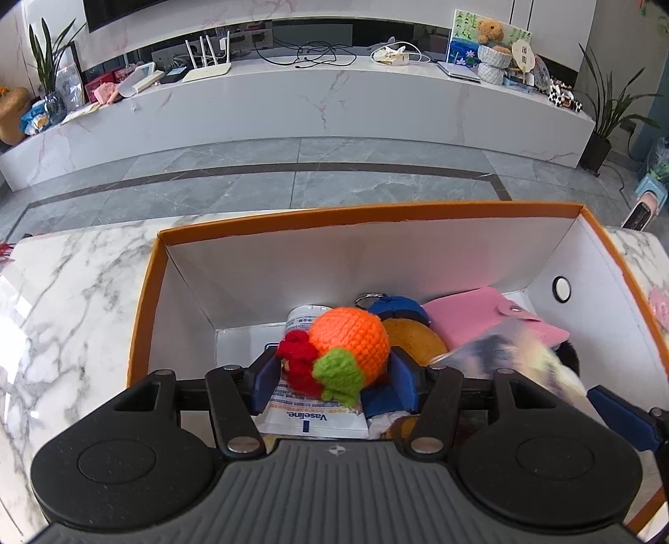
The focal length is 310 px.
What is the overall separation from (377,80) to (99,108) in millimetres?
1201

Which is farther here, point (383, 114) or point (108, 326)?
point (383, 114)

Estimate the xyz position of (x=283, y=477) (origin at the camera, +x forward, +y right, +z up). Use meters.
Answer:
(0.051, -0.010, -0.038)

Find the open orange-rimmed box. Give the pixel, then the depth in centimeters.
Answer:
(360,218), 16.3 centimeters

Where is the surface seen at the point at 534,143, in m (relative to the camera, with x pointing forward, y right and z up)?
(1.137, 0.926, 0.633)

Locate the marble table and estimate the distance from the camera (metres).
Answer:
(71, 301), 0.251 metres

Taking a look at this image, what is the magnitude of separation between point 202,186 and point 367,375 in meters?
1.064

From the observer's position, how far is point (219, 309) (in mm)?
212

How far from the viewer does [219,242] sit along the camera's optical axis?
161mm

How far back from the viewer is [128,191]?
101.1 cm

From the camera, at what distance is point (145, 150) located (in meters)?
1.148

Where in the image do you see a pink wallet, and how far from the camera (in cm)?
(481,318), 20.0 cm

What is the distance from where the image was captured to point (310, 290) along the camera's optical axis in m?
0.209

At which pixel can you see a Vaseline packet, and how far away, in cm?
[314, 416], 13.9 cm

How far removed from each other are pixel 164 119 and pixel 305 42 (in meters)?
0.697

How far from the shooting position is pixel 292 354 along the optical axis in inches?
4.91

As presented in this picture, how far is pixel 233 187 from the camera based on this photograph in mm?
990

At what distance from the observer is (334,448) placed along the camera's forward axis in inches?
2.35

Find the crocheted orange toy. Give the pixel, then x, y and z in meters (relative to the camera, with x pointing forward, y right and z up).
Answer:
(349, 339), at (0.126, 0.006, -0.024)

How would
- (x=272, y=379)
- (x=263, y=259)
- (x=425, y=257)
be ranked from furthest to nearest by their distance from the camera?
(x=425, y=257)
(x=263, y=259)
(x=272, y=379)

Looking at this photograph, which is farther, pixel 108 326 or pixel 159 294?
pixel 108 326

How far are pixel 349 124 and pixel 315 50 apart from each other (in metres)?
0.403
